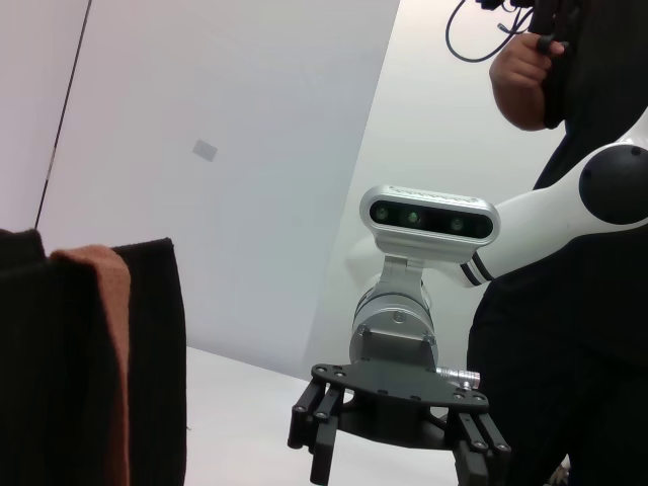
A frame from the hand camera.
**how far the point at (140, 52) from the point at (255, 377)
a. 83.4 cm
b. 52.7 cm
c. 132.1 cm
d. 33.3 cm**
b.

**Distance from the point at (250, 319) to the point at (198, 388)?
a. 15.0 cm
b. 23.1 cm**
b.

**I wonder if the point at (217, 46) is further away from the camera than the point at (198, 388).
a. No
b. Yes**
b.

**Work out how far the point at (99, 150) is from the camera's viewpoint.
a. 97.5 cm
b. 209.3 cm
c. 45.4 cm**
a.

